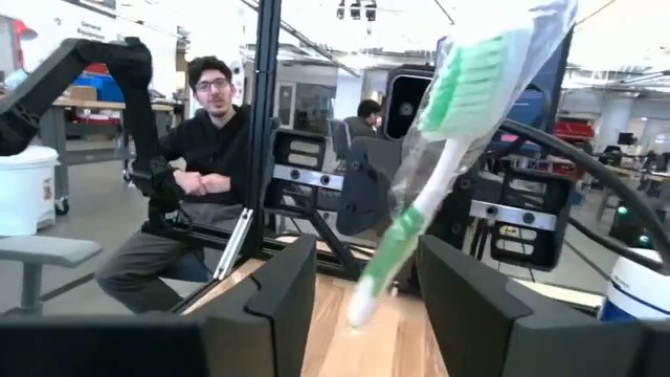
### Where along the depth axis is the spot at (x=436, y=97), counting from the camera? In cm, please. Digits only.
8.5

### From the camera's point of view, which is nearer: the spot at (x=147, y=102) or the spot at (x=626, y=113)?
spot at (x=147, y=102)

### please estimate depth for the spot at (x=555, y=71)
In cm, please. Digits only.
82.0

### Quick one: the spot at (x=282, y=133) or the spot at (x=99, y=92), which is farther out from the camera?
spot at (x=99, y=92)

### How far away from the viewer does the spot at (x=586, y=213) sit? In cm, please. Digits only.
499.4

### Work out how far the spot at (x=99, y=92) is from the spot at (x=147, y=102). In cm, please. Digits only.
342.8

